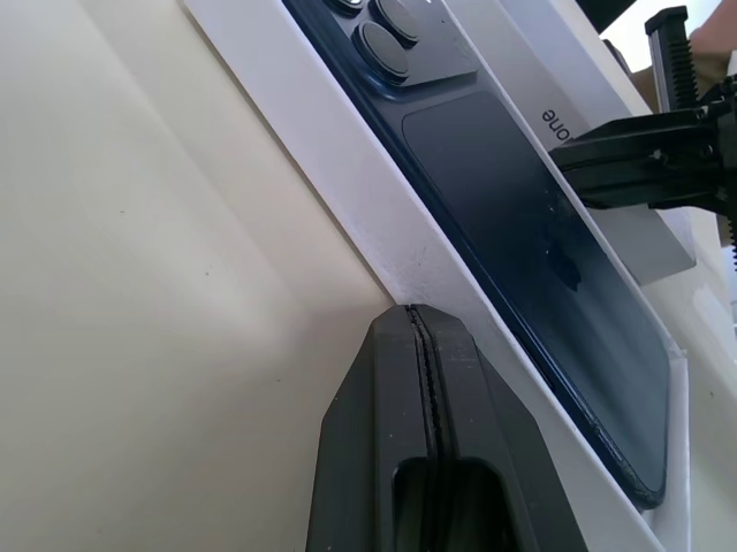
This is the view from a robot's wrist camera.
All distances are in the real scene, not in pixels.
> Work out how far the spot at (x=95, y=73) is from the spot at (x=673, y=385).
18.3cm
> From where the camera stands, is the spot at (x=673, y=385) or the spot at (x=212, y=257) closer?
the spot at (x=212, y=257)
> What is the direct line distance between the spot at (x=510, y=360) and the spot at (x=59, y=358)?
7.8cm
